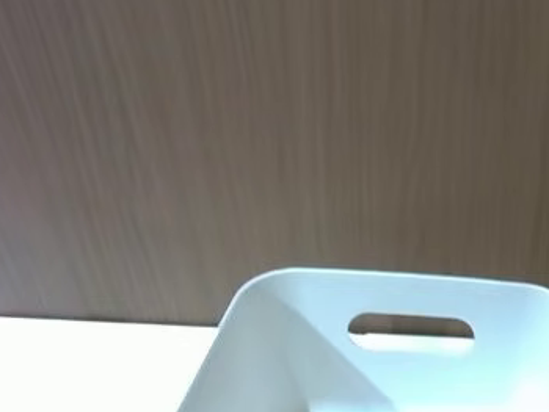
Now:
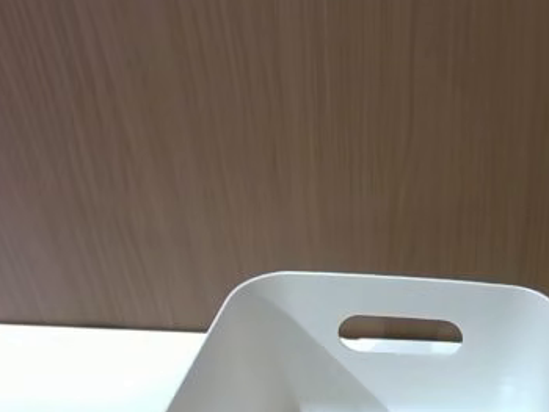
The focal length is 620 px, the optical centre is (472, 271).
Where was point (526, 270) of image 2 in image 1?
[537, 266]
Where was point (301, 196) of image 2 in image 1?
[310, 190]
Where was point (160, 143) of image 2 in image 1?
[166, 135]
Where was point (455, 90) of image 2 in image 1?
[469, 83]
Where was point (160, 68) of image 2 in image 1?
[167, 58]
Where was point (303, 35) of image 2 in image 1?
[314, 25]
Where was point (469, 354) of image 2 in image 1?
[481, 352]
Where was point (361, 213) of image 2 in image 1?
[370, 208]
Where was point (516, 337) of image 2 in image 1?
[529, 335]
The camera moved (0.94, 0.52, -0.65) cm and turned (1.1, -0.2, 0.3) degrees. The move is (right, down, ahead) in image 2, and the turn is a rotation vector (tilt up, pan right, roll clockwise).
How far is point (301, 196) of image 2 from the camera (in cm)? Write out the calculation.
In image 1: (310, 190)
Lens distortion: small
Corrected for the turn = (310, 190) rotated by (-1.1, 0.2, -0.3) degrees = (312, 203)
Parallax in x = 312 − 301 = 11 px
Pixels from centre = 312 − 472 = -160 px
Depth = (focal length × move right − pixels from centre × move ahead) ÷ parallax = (620 × 0.94 − (-160) × (-0.65)) ÷ 11 = (582.8 − 104) ÷ 11 = 478.8 ÷ 11 = 43.5 cm
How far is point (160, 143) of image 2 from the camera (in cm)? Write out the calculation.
In image 1: (166, 135)
Lens distortion: small
Corrected for the turn = (166, 135) rotated by (-1.1, 0.2, -0.3) degrees = (169, 149)
Parallax in x = 169 − 160 = 9 px, too small to triangulate
Depth ≈ 40.6 cm
